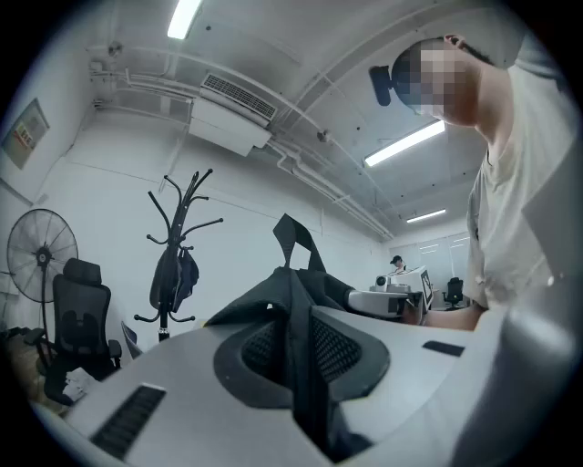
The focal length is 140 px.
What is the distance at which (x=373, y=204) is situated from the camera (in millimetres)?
3728

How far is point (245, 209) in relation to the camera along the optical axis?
5.944 feet

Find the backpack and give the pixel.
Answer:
(296, 365)

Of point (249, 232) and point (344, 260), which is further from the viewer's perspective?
point (344, 260)

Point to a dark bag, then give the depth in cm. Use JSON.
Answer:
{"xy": [176, 279], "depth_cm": 47.1}

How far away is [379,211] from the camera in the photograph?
151.83 inches

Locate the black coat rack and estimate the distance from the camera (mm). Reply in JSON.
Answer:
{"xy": [178, 246], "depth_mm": 494}

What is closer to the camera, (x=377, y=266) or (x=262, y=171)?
(x=262, y=171)

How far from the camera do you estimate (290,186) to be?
2436mm

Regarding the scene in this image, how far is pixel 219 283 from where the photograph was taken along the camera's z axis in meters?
1.387

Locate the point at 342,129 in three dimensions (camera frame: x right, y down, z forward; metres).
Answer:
(0.876, -1.847, 2.011)

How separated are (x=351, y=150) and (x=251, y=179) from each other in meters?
2.039

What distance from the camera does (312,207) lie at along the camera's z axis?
2.722m

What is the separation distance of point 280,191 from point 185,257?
6.344 feet

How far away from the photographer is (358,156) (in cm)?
251.8

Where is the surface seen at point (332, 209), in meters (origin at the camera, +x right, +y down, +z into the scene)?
(0.961, -0.573, 3.162)

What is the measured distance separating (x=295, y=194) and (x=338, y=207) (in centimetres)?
138.8

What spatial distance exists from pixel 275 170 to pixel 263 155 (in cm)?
33.5

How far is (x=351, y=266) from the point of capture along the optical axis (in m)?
3.176

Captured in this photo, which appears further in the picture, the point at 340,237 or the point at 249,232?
the point at 340,237
